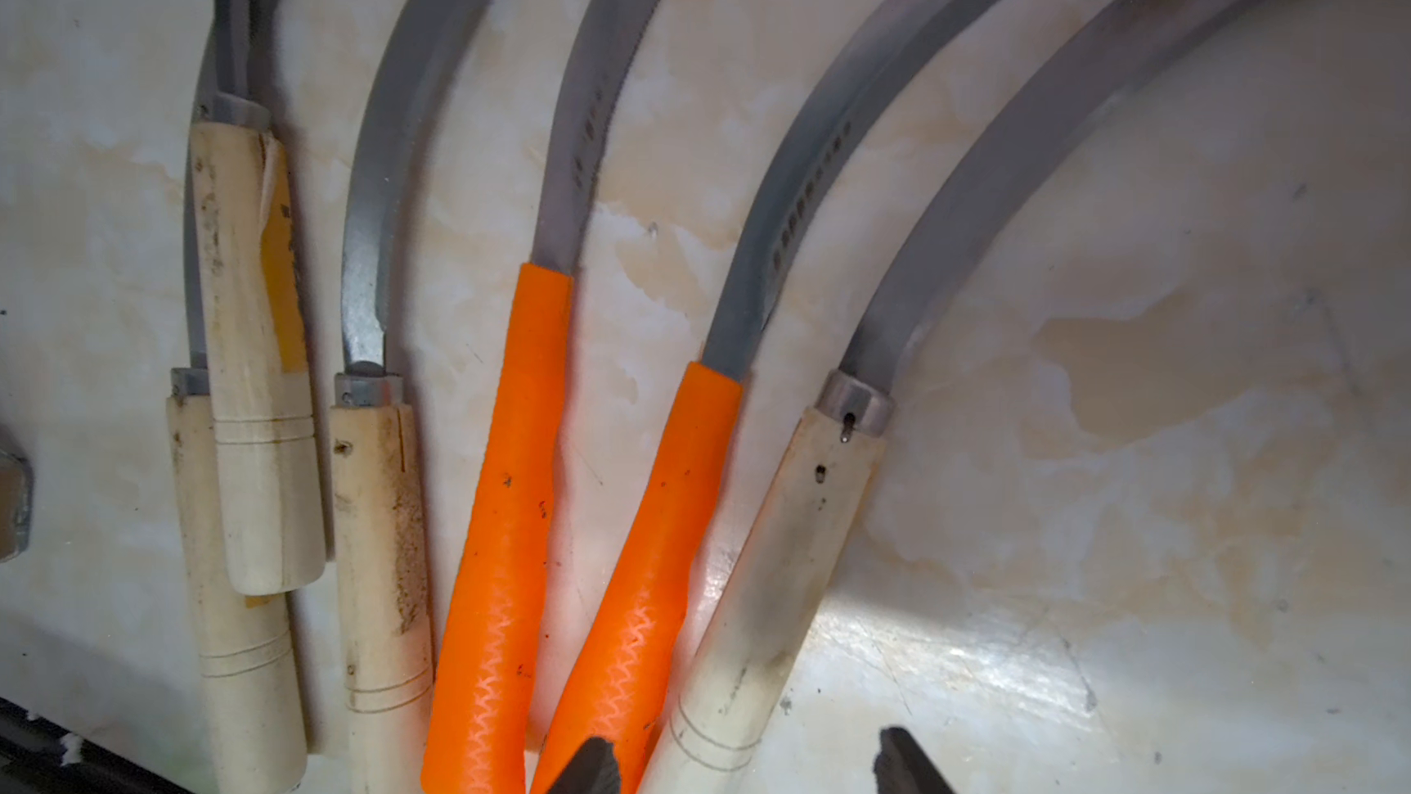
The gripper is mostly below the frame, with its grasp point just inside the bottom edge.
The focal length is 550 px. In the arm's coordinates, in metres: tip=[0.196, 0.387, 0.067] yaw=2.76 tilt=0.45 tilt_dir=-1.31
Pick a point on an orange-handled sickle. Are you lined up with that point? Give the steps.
Orange-handled sickle: at (474, 766)
Going straight down, the gripper lands at: (799, 664)
Offset right in the image ≈ -0.094 m
Offset up in the image ≈ -0.040 m
Image right, in the arm's axes = (cos(yaw), sin(yaw)) = (cos(2.76), sin(2.76)) = (-0.928, 0.372)
Image up, in the arm's axes = (-sin(yaw), cos(yaw)) = (-0.372, -0.928)
Move = offset right × image right + offset up × image up = -0.094 × (-0.928, 0.372) + (-0.040) × (-0.372, -0.928) = (0.102, 0.002) m
New position = tip + move = (0.196, 0.387) + (0.102, 0.002) = (0.298, 0.389) m
Length of the move = √(0.102² + 0.002²) = 0.102 m
Lined up (within 0.02 m)? 0.102 ≥ 0.02, so no
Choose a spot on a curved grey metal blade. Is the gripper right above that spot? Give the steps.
Curved grey metal blade: at (1161, 15)
Going straight down, the gripper lands at: (799, 664)
Offset right in the image ≈ 0.070 m
Offset up in the image ≈ 0.132 m
Image right, in the arm's axes = (cos(yaw), sin(yaw)) = (cos(2.76), sin(2.76)) = (-0.928, 0.372)
Image up, in the arm's axes = (-sin(yaw), cos(yaw)) = (-0.372, -0.928)
Move = offset right × image right + offset up × image up = 0.070 × (-0.928, 0.372) + 0.132 × (-0.372, -0.928) = (-0.114, -0.096) m
New position = tip + move = (0.196, 0.387) + (-0.114, -0.096) = (0.082, 0.291) m
Length of the move = √((-0.114)² + (-0.096)²) = 0.149 m
Lined up (within 0.02 m)? 0.149 ≥ 0.02, so no
